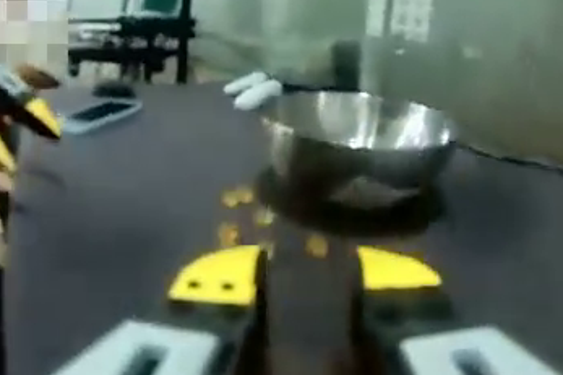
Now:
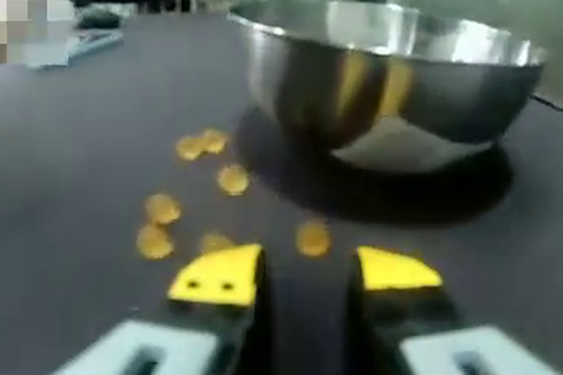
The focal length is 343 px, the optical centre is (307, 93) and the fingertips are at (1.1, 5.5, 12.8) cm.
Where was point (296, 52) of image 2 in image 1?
[300, 144]
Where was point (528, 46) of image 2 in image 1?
[448, 125]
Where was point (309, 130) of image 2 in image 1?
[310, 185]
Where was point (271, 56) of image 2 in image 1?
[285, 146]
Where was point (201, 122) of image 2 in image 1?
[231, 179]
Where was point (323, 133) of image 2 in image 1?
[320, 183]
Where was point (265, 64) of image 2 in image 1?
[281, 151]
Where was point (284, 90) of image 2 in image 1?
[293, 164]
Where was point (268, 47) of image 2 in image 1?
[283, 141]
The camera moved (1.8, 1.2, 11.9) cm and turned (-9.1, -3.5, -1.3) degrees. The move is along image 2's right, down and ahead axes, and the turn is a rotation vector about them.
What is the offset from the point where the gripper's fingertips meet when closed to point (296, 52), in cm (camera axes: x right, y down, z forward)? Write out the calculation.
Match in image 1: (300, 144)
Lens distortion: small
With the camera's turn undone = (300, 144) rotated by (9.1, 3.5, 1.3) degrees = (320, 89)
Disparity in y = 89 - 52 = 37 px
Pixels from centre = 89 - 93 = -4 px
Depth = (focal length × move down - pixels from centre × move ahead) / disparity = (343 × 1.2 - (-4) × 11.9) / 37 = (411.6 - (-47.6)) / 37 = 459.2 / 37 = 12.4 cm
Right of the camera = (x - centre x) × depth / focal length = (296 - 307) × 12.4 / 343 = -0.4 cm
Down from the camera = (y - centre y) × depth / focal length = (52 - 93) × 12.4 / 343 = -1.5 cm
From the fingertips = (right, down, depth) - fingertips = (-0.4, -1.5, 12.4) - (1.1, 5.5, 12.8) = (-1.5, -7.0, -0.4) cm
Would closing now pinch that exact spot? no
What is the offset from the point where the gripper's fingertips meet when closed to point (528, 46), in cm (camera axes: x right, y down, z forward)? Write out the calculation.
Match in image 1: (448, 125)
Lens distortion: too large to triangulate
Depth ≈ 19.3 cm
Right of the camera ≈ 14.7 cm
Down from the camera ≈ -3.2 cm
From the fingertips = (right, down, depth) - fingertips = (14.7, -3.2, 19.3) - (1.1, 5.5, 12.8) = (13.6, -8.7, 6.5) cm
Would closing now pinch that exact spot? no
